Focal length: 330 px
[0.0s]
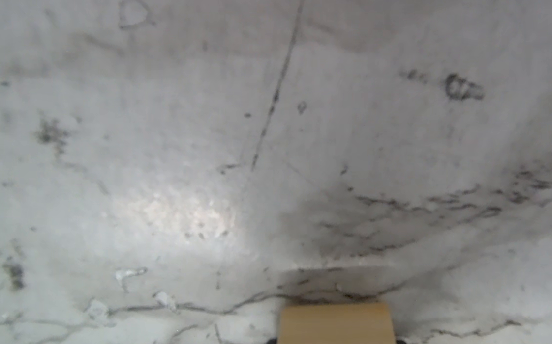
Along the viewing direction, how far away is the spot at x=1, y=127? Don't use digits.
eight centimetres
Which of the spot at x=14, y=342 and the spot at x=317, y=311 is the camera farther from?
the spot at x=14, y=342
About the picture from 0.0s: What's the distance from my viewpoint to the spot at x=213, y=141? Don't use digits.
seven centimetres
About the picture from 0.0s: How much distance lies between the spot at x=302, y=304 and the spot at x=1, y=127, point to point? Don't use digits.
eight centimetres
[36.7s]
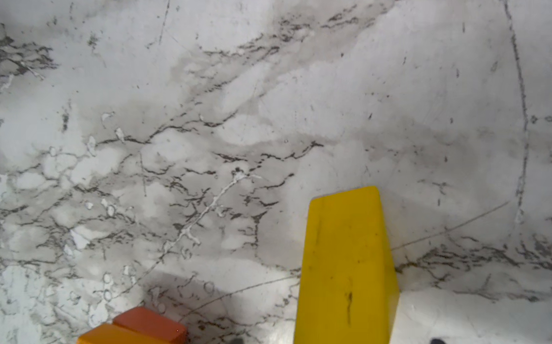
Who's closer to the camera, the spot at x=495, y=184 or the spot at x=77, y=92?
the spot at x=495, y=184
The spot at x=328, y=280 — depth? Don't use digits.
eleven centimetres
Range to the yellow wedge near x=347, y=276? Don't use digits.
ten centimetres
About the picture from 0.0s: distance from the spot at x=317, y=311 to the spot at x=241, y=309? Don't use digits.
two centimetres
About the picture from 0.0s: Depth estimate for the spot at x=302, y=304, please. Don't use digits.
nine centimetres
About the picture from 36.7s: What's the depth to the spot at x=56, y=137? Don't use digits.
twenty centimetres
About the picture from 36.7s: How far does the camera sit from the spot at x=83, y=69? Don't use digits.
nineteen centimetres
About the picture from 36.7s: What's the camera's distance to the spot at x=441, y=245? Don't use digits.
eleven centimetres
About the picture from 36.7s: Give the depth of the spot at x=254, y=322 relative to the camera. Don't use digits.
fifteen centimetres
